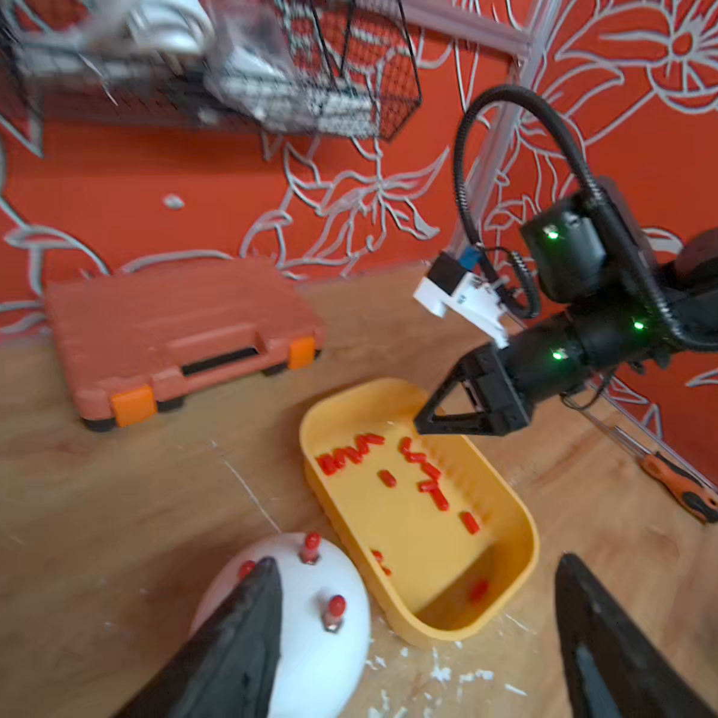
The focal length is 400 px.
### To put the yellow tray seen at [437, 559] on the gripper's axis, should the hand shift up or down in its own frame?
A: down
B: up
A: down

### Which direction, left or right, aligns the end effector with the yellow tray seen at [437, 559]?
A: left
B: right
B: right

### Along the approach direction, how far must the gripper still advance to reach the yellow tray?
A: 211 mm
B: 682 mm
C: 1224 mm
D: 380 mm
A: 211 mm

